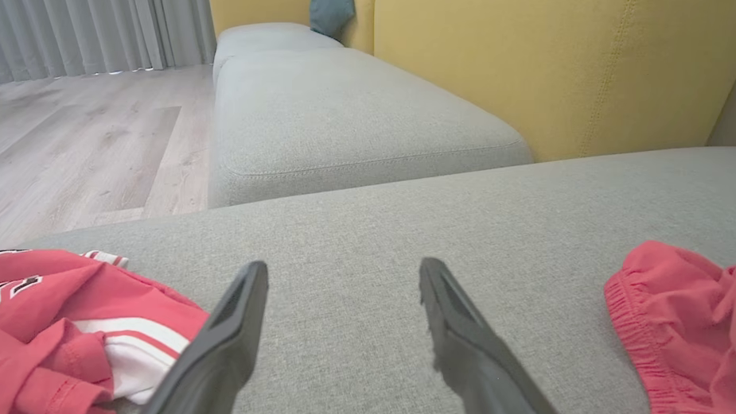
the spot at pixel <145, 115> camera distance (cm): 205.0
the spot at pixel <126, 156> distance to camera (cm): 153.3
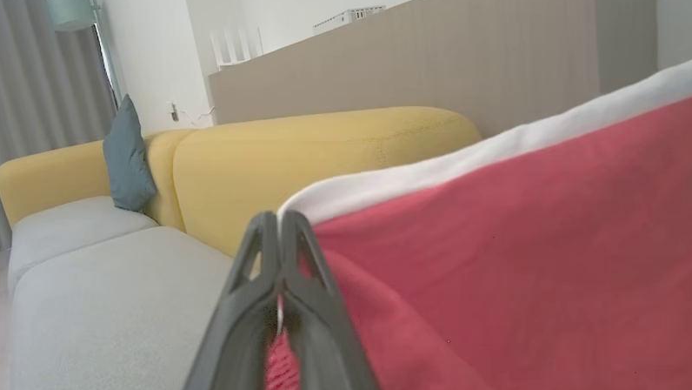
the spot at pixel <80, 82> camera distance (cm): 316.8
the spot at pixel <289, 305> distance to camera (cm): 7.8
